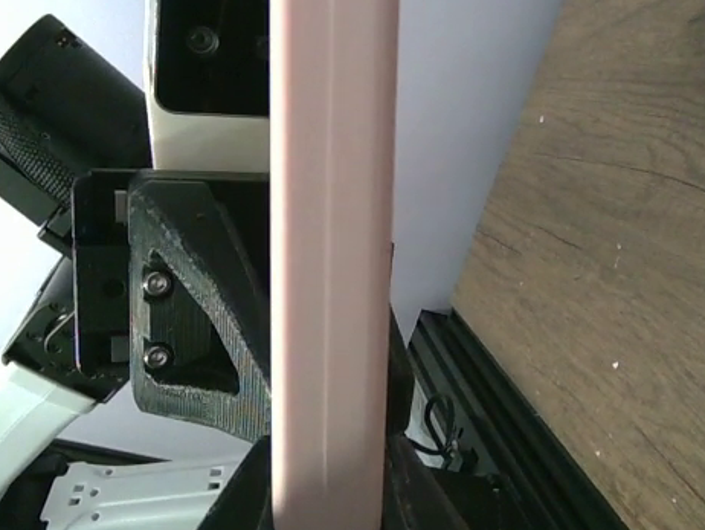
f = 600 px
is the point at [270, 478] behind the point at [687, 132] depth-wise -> No.
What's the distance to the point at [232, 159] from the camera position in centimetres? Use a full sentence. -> The camera's distance to the point at [232, 159] comes out to 18 cm.
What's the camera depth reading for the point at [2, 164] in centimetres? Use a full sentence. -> The depth of the point at [2, 164] is 23 cm.
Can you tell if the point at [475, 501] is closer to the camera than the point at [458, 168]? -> Yes.
